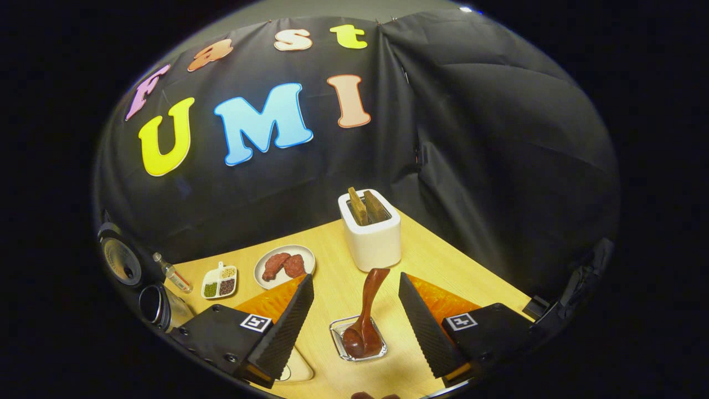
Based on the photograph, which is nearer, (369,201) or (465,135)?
(369,201)

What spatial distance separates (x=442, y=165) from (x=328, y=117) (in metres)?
0.573

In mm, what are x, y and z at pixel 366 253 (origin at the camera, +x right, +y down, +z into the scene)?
(24, 129, 390)

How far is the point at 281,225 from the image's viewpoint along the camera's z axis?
0.697 metres

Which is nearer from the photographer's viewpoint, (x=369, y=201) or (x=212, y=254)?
(x=369, y=201)

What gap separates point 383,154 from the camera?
0.844 metres

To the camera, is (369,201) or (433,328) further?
(369,201)

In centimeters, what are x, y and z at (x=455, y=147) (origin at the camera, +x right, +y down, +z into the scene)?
(44.8, -28.5, 66.7)

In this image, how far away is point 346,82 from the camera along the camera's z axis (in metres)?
0.638

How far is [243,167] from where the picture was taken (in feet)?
1.834

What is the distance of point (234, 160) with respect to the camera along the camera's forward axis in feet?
1.742

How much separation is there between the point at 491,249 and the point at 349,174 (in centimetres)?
77.2

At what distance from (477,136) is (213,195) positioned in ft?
3.598

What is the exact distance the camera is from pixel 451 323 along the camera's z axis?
0.057 metres

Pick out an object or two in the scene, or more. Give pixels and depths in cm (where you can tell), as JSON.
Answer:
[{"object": "white dish", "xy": [296, 366]}, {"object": "little bottle", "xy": [171, 274]}, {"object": "wooden table", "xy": [443, 266], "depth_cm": 40.1}, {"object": "small clear square dish", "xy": [340, 346]}, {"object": "rice cooker", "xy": [152, 305]}, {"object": "brown wooden spoon", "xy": [363, 327]}]

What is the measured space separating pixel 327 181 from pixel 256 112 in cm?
45.3

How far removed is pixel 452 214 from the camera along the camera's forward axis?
2.365 ft

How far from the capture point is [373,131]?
0.790m
